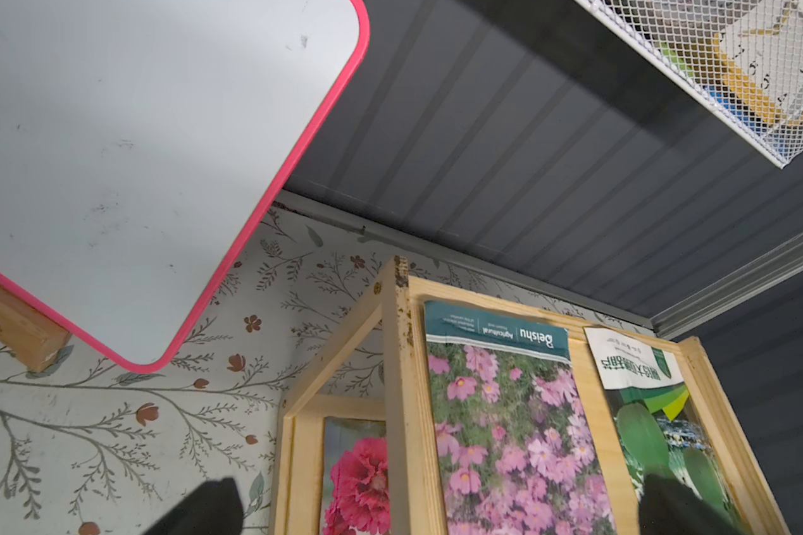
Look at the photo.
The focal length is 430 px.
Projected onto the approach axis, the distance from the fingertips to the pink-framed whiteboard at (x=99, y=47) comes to 20.9 centimeters.
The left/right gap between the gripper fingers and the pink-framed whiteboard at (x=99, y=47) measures 19.3 centimeters to the left.
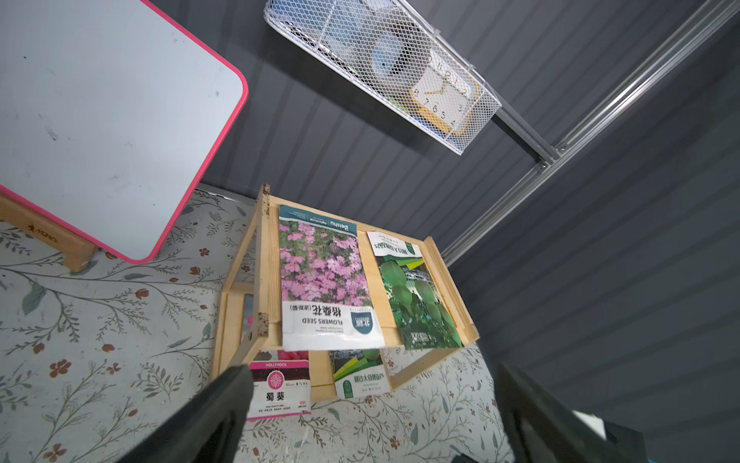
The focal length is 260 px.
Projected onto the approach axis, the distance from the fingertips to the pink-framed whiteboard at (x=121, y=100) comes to 28.8 centimeters.
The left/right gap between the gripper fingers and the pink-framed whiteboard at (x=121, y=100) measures 30.3 centimeters to the left.
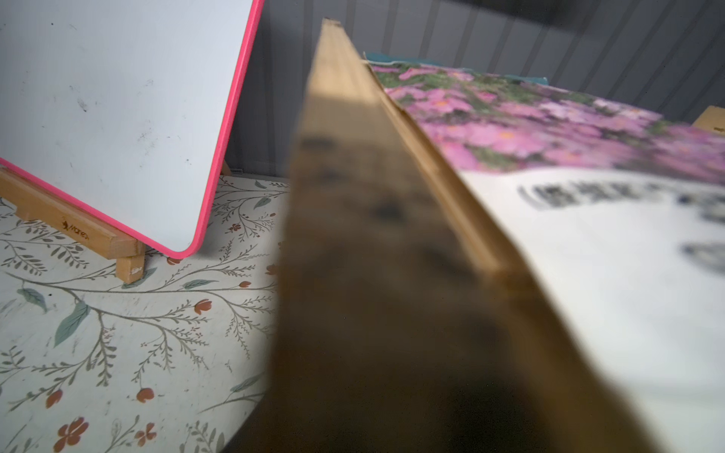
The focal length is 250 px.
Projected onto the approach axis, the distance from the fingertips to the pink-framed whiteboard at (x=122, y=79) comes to 19.2 centimeters.
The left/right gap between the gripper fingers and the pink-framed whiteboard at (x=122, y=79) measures 21.1 centimeters to the left.
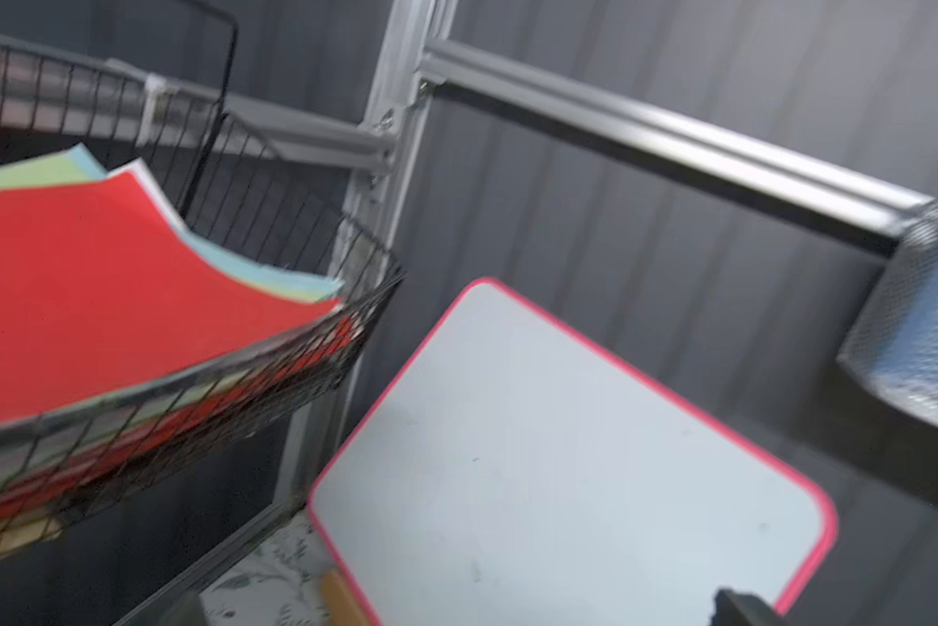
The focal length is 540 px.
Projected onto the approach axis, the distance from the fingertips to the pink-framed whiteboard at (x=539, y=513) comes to 23.7 centimeters.
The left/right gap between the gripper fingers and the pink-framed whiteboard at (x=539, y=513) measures 6.8 centimeters to the right.
